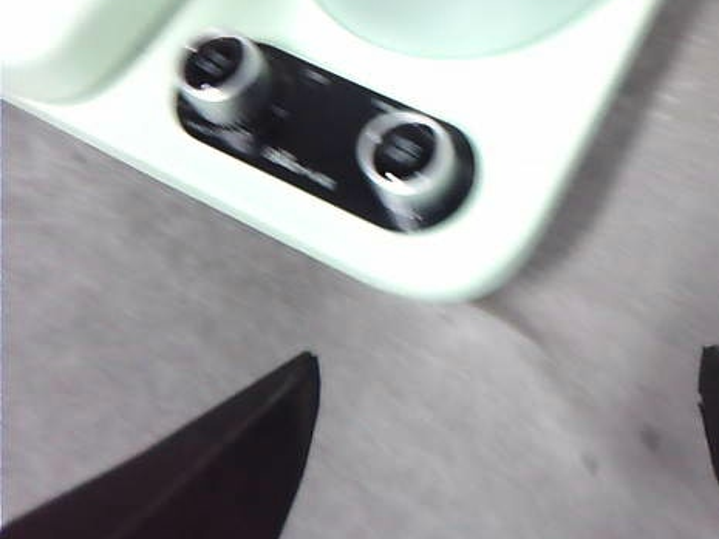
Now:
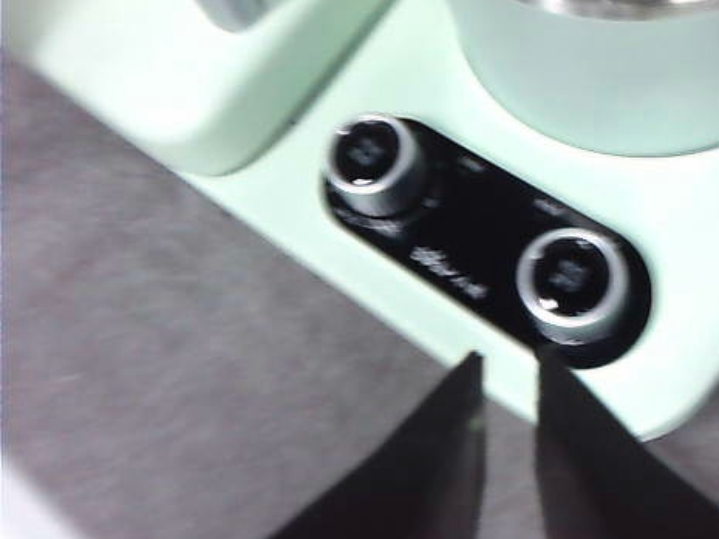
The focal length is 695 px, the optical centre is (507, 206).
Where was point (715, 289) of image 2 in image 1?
[528, 160]
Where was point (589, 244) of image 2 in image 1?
[422, 125]
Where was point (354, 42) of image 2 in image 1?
out of view
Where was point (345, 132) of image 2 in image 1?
[194, 48]
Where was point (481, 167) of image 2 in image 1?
[323, 77]
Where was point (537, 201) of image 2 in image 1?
[375, 101]
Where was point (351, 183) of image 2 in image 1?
[201, 89]
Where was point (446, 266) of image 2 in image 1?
[295, 163]
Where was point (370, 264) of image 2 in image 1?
[225, 168]
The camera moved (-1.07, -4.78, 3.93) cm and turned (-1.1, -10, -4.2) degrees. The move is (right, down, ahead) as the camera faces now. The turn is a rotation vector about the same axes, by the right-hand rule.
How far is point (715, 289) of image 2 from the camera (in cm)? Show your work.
In image 1: (528, 160)
Lens distortion: small
With the camera's turn undone = (528, 160) rotated by (1.1, 10, 4.2) degrees = (655, 152)
Disparity in y = 152 - 289 = -137 px
Pixels from centre = 152 - 206 = -54 px
Depth = (focal length * move down - pixels from centre * move ahead) / disparity = (695 * (-4.78) - (-54) * 3.93) / (-137) = (-3322.1 - (-212.22)) / (-137) = -3109.88 / (-137) = 22.7 cm
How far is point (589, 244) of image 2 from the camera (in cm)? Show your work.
In image 1: (422, 125)
Lens distortion: small
With the camera's turn undone = (422, 125) rotated by (1.1, 10, 4.2) degrees = (550, 110)
Disparity in y = 110 - 244 = -134 px
Pixels from centre = 110 - 206 = -96 px
Depth = (focal length * move down - pixels from centre * move ahead) / disparity = (695 * (-4.78) - (-96) * 3.93) / (-134) = (-3322.1 - (-377.28)) / (-134) = -2944.82 / (-134) = 22.0 cm
